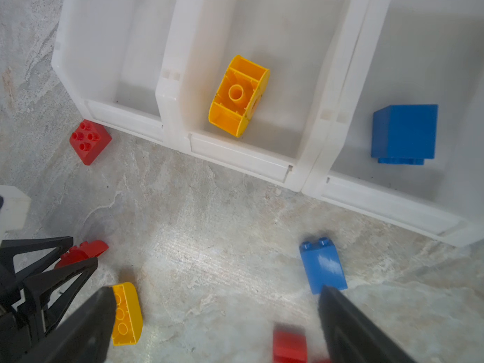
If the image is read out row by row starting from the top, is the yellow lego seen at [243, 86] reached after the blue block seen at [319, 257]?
No
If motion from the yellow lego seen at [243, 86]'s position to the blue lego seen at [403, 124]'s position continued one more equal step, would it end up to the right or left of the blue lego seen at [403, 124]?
Right
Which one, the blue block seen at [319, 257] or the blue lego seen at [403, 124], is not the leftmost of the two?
The blue lego
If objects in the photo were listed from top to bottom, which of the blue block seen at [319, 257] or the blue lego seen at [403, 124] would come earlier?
The blue lego
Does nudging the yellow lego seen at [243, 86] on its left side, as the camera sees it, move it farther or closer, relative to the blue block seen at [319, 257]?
Closer
